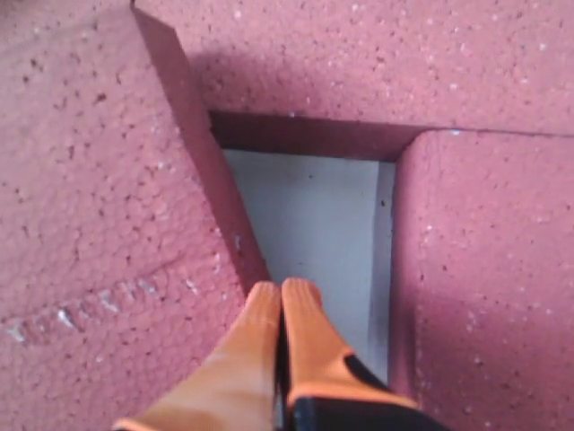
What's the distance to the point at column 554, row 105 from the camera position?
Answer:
approximately 15.4 cm
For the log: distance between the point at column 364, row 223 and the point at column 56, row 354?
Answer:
approximately 12.3 cm
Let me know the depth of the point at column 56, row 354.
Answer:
approximately 12.1 cm
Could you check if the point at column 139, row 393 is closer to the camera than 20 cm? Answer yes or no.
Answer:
yes
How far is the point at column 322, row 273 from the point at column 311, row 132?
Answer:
approximately 6.1 cm
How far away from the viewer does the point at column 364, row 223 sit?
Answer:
approximately 19.2 cm
